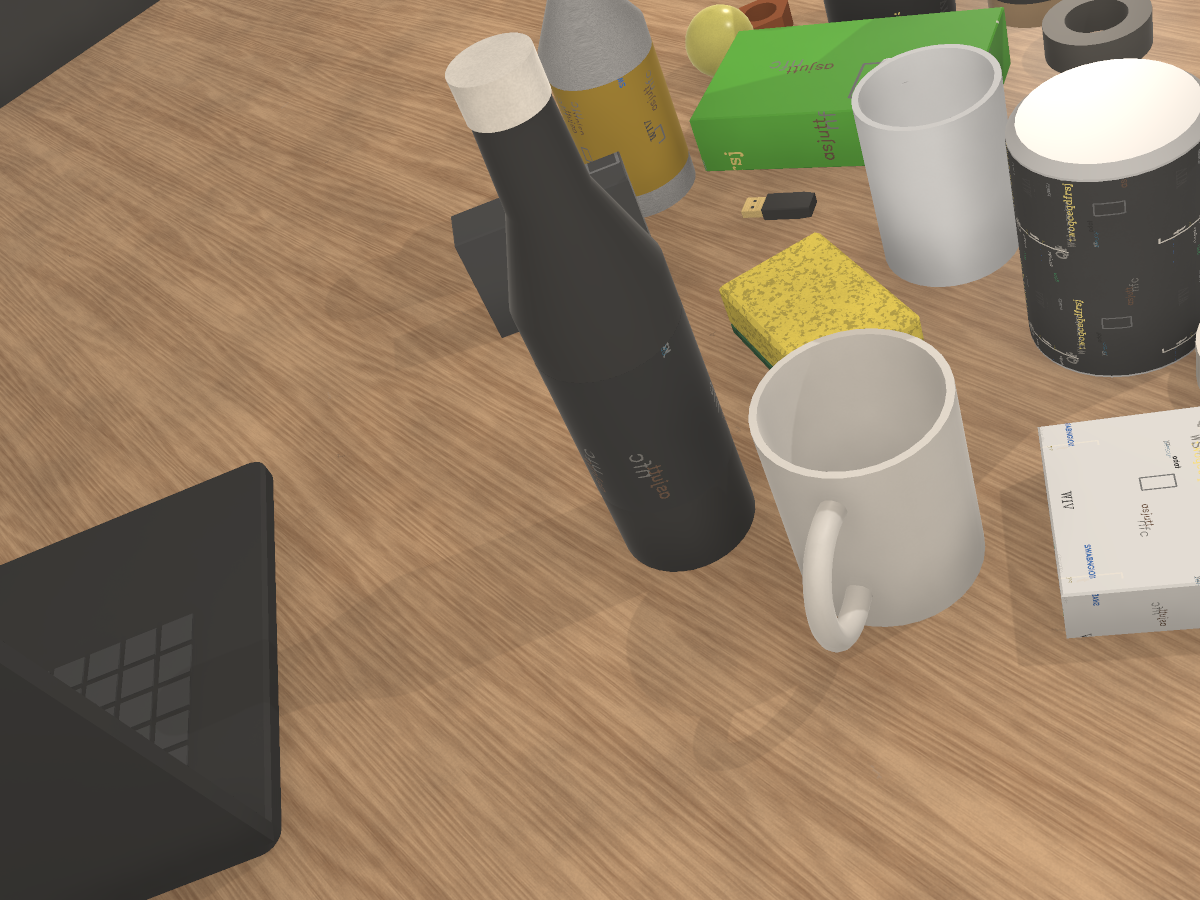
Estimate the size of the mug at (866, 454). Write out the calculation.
Actual span ≈ 11.3 cm
Edges: (830, 334), (917, 621)
Span in pixels = √((917 − 830)² + (621 − 334)²) = 300 px
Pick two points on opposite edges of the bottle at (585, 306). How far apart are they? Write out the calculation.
Actual span ≈ 5.7 cm
Edges: (523, 337), (667, 267)
Span in pixels = √((667 − 523)² + (337 − 267)²) = 160 px
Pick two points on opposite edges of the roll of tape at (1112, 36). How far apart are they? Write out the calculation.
Actual span ≈ 5.4 cm
Edges: (1043, 36), (1152, 36)
Span in pixels = 1152 − 1043 = 109 px
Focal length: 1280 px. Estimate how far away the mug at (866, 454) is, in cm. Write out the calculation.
Depth = focal length × actual span ÷ span in pixels = 1280 × 11.3 ÷ 300 = 48.2 cm
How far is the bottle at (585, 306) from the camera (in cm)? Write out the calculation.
Depth = focal length × actual span ÷ span in pixels = 1280 × 5.7 ÷ 160 = 45.6 cm
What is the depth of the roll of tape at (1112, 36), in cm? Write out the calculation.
Depth = focal length × actual span ÷ span in pixels = 1280 × 5.4 ÷ 109 = 63.4 cm
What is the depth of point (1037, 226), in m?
0.50
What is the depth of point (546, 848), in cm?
47.4
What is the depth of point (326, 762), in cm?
53.6
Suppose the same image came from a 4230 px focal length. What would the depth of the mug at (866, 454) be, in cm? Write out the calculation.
Depth = focal length × actual span ÷ span in pixels = 4230 × 11.3 ÷ 300 = 159.3 cm
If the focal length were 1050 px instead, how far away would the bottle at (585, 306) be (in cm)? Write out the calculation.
Depth = focal length × actual span ÷ span in pixels = 1050 × 5.7 ÷ 160 = 37.4 cm
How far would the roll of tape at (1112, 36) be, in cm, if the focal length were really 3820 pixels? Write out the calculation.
Depth = focal length × actual span ÷ span in pixels = 3820 × 5.4 ÷ 109 = 189.2 cm
